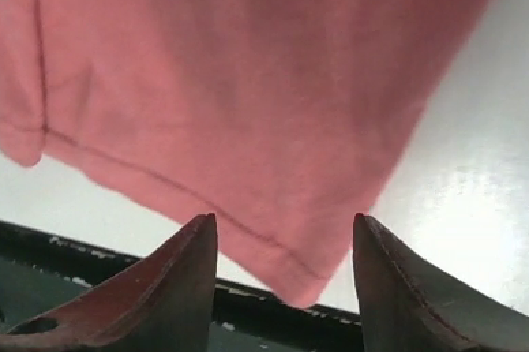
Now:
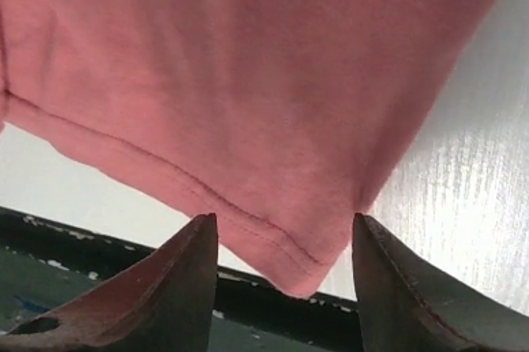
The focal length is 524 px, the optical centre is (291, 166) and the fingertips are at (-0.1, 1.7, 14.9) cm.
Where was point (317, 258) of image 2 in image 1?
[316, 273]
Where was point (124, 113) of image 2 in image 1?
[149, 147]
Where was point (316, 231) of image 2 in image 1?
[315, 249]
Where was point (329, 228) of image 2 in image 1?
[326, 247]
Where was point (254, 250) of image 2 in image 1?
[261, 266]
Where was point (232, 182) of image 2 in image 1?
[242, 206]
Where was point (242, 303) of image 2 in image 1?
[250, 315]
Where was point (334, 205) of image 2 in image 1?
[330, 226]
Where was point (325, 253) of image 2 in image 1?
[323, 268]
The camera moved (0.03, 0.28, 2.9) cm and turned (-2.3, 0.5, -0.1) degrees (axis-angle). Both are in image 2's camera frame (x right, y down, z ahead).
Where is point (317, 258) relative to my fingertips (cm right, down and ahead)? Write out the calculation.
In image 1: (316, 273)
Lens distortion: small
Corrected for the turn = (316, 273) rotated by (2.3, -0.5, 0.1) degrees = (311, 251)
Shift in y = 251 - 258 = -7 px, too small to triangulate
Estimated depth ≈ 17.5 cm
Right of the camera = (x - centre x) · depth / focal length = (317 - 291) · 17.5 / 524 = 0.9 cm
Down from the camera = (y - centre y) · depth / focal length = (258 - 166) · 17.5 / 524 = 3.1 cm
From the fingertips = (right, down, depth) - fingertips = (0.9, 3.1, 17.5) - (-0.1, 1.7, 14.9) = (1.0, 1.4, 2.6) cm
Between the fingers? no
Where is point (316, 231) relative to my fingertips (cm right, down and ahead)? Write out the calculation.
In image 1: (315, 249)
Lens distortion: small
Corrected for the turn = (315, 249) rotated by (2.3, -0.5, 0.1) degrees = (310, 228)
Shift in x = 310 - 316 = -6 px, too small to triangulate
Estimated depth ≈ 16.7 cm
Right of the camera = (x - centre x) · depth / focal length = (316 - 291) · 16.7 / 524 = 0.8 cm
Down from the camera = (y - centre y) · depth / focal length = (231 - 166) · 16.7 / 524 = 2.1 cm
From the fingertips = (right, down, depth) - fingertips = (0.8, 2.1, 16.7) - (-0.1, 1.7, 14.9) = (0.9, 0.4, 1.8) cm
Between the fingers? maybe
